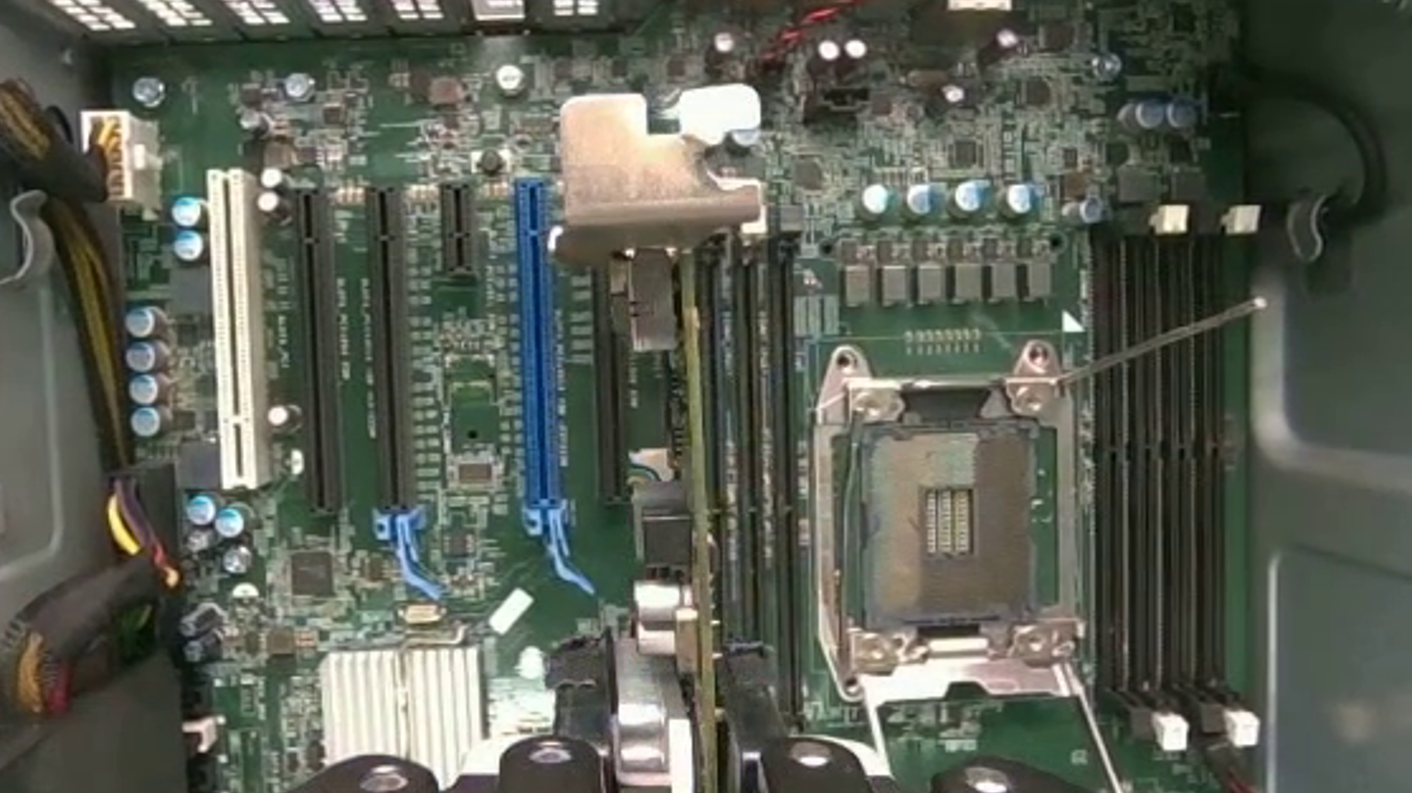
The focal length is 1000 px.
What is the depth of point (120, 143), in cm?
25.3
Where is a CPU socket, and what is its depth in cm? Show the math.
Location: (946, 520)
Opposite edges: (941, 381), (949, 687)
Apparent size = √((949 - 941)² + (687 - 381)²) = 306 px
Real size ≈ 8.6 cm
Distance = focal length · real size / apparent size = 1000 · 8.6 / 306 = 28.1 cm
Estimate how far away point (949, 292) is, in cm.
28.4
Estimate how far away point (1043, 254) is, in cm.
28.6
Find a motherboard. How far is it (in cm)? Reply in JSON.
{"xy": [424, 393], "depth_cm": 28.2}
